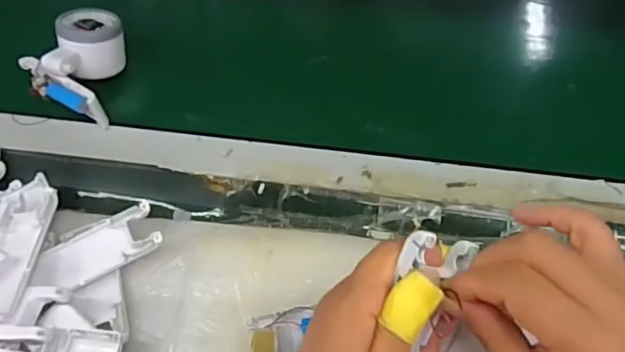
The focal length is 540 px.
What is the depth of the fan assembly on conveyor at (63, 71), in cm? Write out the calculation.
Edge pixels: (100, 8), (100, 126)
Real size ≈ 11.5 cm
Size in pixels = 126 − 8 = 118 px
Depth = focal length × real size / size in pixels = 540 × 11.5 / 118 = 52.6 cm
